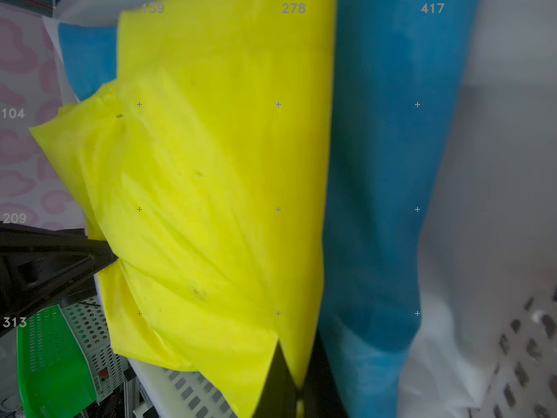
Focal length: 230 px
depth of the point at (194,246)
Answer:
9.3 cm
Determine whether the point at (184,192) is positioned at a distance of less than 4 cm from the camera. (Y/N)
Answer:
N
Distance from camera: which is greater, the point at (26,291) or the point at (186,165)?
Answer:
the point at (26,291)
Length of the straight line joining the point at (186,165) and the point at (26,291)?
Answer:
16.1 cm
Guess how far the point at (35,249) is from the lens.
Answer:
15.1 cm
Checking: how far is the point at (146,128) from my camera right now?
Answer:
8.4 cm
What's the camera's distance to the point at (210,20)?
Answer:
6.5 cm
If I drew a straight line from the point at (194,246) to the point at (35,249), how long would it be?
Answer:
12.8 cm
